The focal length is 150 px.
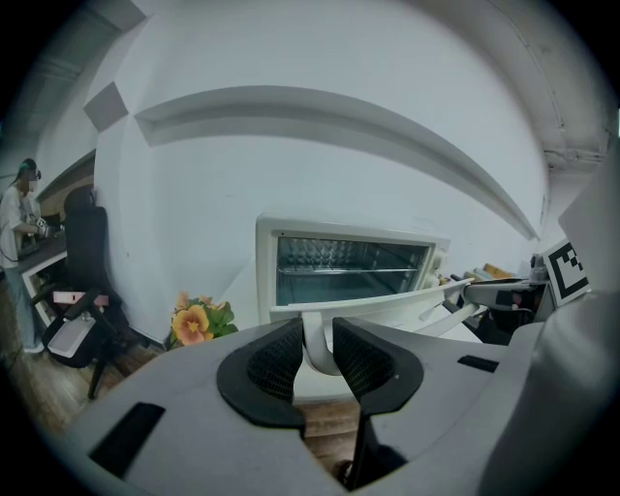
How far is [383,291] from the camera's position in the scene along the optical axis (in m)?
0.376

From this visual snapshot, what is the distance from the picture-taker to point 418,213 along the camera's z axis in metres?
0.726

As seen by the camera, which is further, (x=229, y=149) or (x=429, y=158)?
(x=429, y=158)

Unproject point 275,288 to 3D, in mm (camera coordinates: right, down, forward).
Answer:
(-56, 60, 208)

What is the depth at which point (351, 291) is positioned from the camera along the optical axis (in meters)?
0.382

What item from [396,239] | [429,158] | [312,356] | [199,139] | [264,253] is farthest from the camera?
[429,158]

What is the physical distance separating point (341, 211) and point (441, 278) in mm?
491

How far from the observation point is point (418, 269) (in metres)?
0.295

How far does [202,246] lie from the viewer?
656 millimetres

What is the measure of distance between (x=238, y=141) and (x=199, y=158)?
0.215 metres

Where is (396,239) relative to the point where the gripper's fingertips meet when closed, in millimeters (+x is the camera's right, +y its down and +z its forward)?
(133, -67, 118)

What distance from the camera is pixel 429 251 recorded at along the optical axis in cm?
27.1

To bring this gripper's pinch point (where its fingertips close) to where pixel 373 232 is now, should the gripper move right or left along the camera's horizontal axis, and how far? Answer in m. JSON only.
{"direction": "right", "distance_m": 0.082}

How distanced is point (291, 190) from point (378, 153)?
46.6 centimetres

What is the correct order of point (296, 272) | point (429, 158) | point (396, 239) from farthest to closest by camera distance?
point (429, 158) > point (296, 272) > point (396, 239)

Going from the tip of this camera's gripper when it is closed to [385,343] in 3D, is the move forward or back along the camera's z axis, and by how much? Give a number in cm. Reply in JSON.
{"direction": "back", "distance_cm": 4.4}

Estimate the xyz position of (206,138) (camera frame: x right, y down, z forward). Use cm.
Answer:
(-50.4, -52.0, 50.4)

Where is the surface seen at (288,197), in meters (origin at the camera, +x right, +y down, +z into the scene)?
(-0.114, -0.229, 0.637)

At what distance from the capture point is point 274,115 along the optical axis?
0.515 meters

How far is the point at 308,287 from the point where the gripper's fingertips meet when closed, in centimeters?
27.4

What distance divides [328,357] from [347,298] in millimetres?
254

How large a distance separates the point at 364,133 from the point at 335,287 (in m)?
0.709

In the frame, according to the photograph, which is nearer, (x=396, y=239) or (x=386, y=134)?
(x=396, y=239)

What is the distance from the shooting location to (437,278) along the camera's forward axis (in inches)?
11.39

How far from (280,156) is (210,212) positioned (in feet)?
1.391

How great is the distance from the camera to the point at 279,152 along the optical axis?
573 mm
